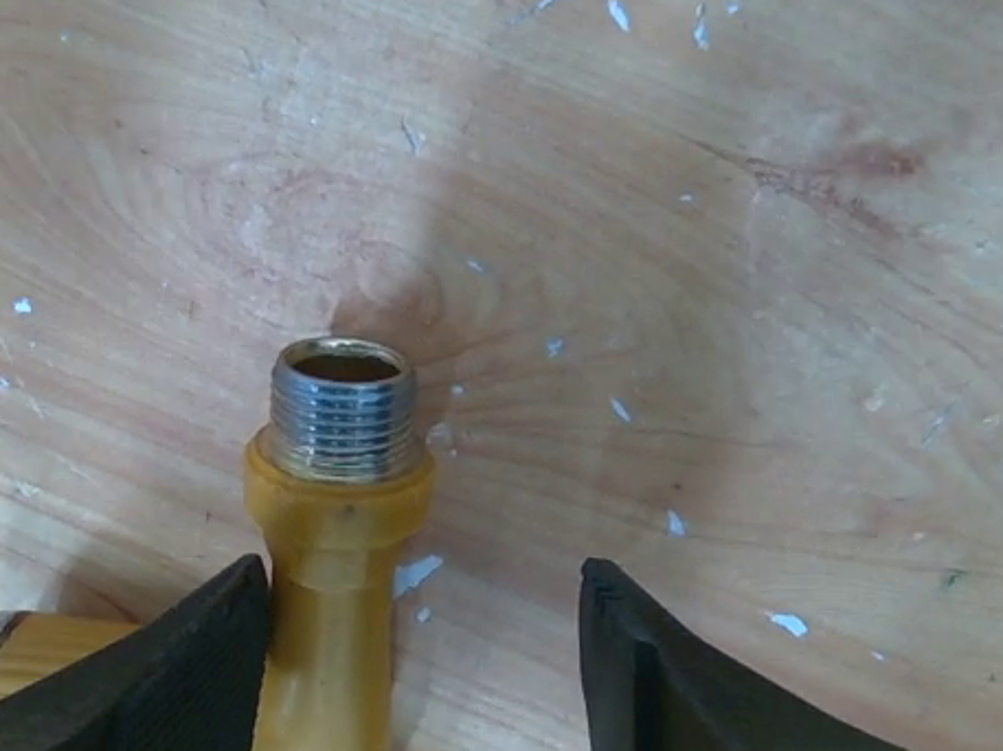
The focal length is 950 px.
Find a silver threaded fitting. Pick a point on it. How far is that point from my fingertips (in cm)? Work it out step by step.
Where the fingertips would meet: at (427, 587), depth: about 14.9 cm
Silver threaded fitting: at (341, 429), depth: about 12.6 cm
Ahead = object depth - fingertip depth = 12.6 - 14.9 = -2.3 cm
Right of the fingertips: about -1.1 cm
Down from the fingertips: about -2.4 cm
Total distance = sqrt(ahead^2 + right^2 + down^2) = sqrt((-2.3)^2 + (-1.1)^2 + (-2.4)^2) = 3.5 cm
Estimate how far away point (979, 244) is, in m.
0.127
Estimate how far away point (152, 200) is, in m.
0.140
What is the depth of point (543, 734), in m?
0.170
